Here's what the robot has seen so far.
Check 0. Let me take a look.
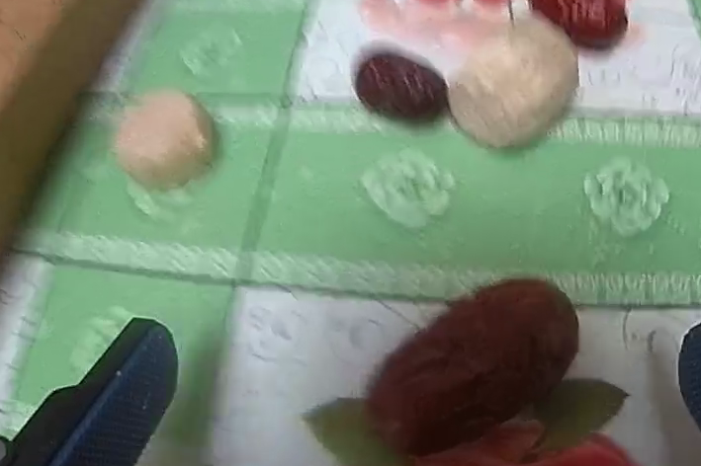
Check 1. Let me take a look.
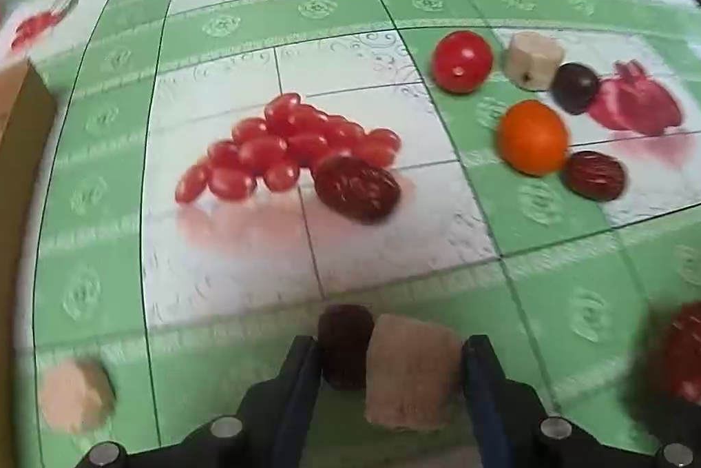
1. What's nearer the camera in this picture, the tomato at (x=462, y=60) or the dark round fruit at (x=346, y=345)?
dark round fruit
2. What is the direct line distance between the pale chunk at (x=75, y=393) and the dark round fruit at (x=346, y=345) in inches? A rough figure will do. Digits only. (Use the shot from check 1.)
4
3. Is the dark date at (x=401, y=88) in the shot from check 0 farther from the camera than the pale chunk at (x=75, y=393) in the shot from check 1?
yes
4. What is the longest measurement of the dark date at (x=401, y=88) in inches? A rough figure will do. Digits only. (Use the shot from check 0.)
1
